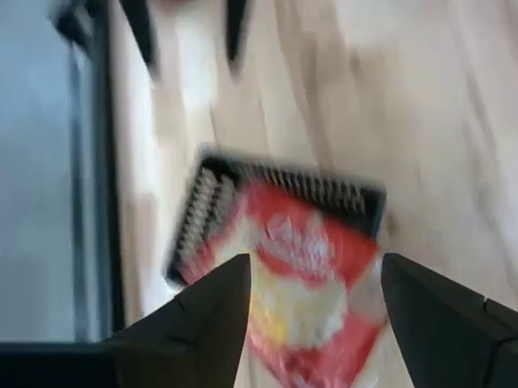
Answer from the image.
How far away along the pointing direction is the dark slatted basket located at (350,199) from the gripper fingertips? Something like 14 centimetres.
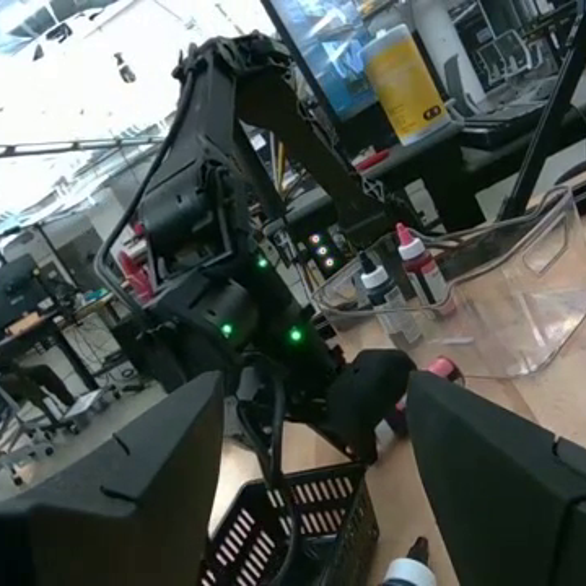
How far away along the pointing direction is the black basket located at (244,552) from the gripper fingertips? Something like 20 centimetres.
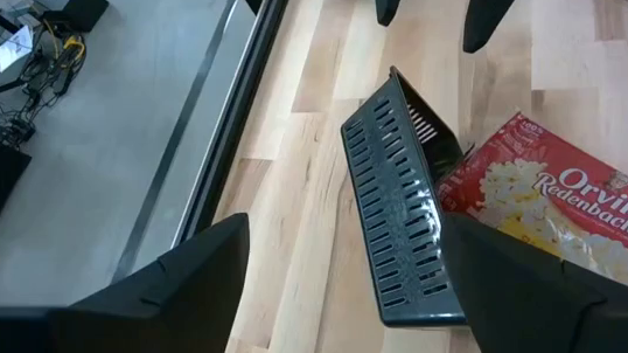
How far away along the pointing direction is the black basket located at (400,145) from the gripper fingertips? Something like 10 centimetres.
